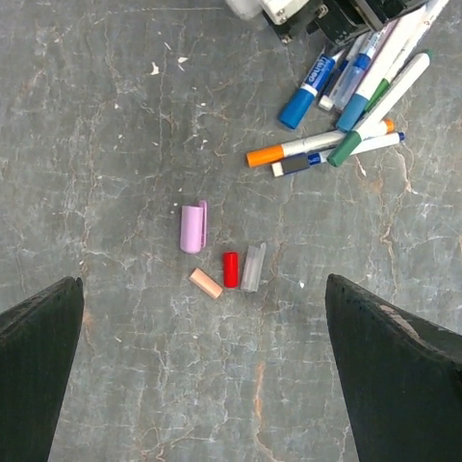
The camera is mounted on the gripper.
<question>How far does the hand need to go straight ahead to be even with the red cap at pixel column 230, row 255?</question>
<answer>Looks like 13.3 cm.</answer>
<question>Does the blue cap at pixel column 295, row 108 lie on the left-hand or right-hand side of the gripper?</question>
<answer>I'd say right.</answer>
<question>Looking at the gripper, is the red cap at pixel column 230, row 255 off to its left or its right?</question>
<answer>My answer: right.</answer>
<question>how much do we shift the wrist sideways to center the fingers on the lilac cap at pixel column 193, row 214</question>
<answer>0.9 cm left or so.</answer>
